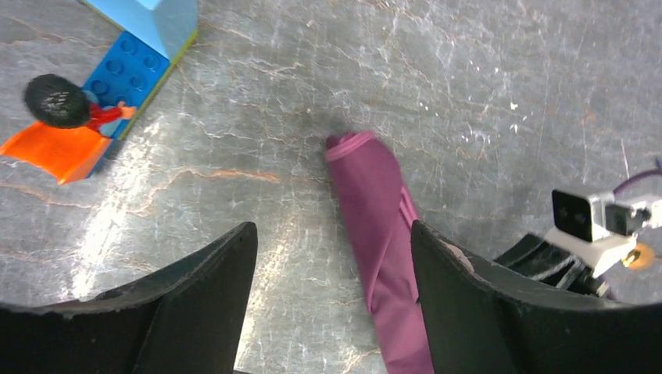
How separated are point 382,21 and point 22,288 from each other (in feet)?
1.14

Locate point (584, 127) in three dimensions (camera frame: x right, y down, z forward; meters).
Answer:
(0.322, -0.075, 0.420)

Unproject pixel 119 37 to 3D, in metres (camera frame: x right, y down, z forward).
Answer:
(-0.135, -0.096, 0.216)

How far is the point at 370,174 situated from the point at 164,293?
0.18m

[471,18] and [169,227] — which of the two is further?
[471,18]

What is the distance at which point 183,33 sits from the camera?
0.709ft

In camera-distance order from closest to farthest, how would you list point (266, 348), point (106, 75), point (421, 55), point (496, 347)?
1. point (496, 347)
2. point (106, 75)
3. point (266, 348)
4. point (421, 55)

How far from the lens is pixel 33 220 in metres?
0.23

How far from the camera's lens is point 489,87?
0.36m

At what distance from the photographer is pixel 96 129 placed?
0.671ft

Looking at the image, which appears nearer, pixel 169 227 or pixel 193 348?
pixel 193 348

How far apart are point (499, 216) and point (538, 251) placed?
0.370 feet

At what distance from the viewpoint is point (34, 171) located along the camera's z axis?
0.23 m

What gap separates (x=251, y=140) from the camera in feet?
0.90

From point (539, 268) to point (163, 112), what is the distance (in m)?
0.31

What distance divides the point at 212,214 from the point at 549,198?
38.9 cm

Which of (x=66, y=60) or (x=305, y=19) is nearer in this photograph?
(x=66, y=60)

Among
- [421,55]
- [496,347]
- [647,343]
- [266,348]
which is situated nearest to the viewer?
[647,343]

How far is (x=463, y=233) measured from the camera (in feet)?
1.20

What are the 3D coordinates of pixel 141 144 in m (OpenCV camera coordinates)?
(-0.138, -0.031, 0.247)

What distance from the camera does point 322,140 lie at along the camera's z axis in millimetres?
297

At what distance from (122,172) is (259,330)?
169 mm

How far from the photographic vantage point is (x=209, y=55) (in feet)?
0.84
